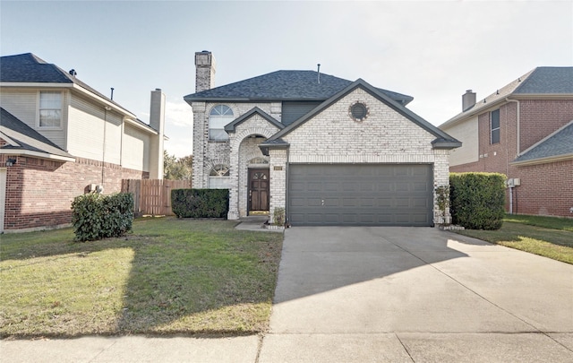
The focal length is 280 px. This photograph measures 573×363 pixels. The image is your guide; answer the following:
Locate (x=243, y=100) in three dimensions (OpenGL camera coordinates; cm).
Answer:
(-249, 463, -1583)

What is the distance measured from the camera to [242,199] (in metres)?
15.1

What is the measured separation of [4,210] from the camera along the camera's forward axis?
32.2 ft

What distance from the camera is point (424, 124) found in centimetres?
1062

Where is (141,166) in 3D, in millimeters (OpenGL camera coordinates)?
(-10147, 1068, -19344)

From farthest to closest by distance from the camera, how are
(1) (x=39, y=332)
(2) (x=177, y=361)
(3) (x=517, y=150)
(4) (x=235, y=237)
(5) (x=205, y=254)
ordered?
(3) (x=517, y=150) > (4) (x=235, y=237) > (5) (x=205, y=254) > (1) (x=39, y=332) > (2) (x=177, y=361)

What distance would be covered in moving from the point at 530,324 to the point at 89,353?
4.93m

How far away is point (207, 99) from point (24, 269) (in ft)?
40.3

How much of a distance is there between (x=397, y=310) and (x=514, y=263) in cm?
401

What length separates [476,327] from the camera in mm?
3271

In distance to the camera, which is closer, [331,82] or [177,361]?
[177,361]

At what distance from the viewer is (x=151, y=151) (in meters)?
20.7

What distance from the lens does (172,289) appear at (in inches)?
164

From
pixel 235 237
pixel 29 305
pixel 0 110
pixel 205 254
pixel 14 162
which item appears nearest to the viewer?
pixel 29 305

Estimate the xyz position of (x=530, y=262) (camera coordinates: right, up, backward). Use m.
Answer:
(5.32, -1.76, -6.01)

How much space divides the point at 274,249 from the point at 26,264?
5088mm

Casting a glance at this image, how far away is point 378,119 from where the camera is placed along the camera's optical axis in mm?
10742

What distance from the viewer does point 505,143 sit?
56.3 feet

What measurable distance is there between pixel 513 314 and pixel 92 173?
54.1 feet

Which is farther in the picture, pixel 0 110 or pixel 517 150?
pixel 517 150

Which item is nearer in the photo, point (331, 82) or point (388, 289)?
point (388, 289)

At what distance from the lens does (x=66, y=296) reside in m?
3.90

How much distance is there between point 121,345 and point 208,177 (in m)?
13.4
